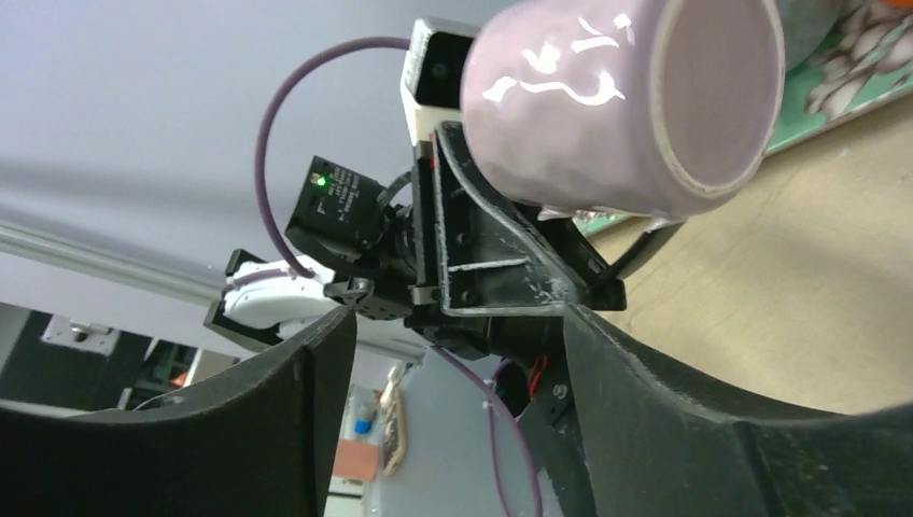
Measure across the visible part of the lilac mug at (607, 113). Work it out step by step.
Actual size ≈ 10.9 cm
Opposite edges: (462, 113), (776, 113)
Size in pixels = 776 - 462 = 314 px
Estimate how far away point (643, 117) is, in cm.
12.8
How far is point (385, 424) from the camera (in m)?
0.86
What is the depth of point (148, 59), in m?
0.57
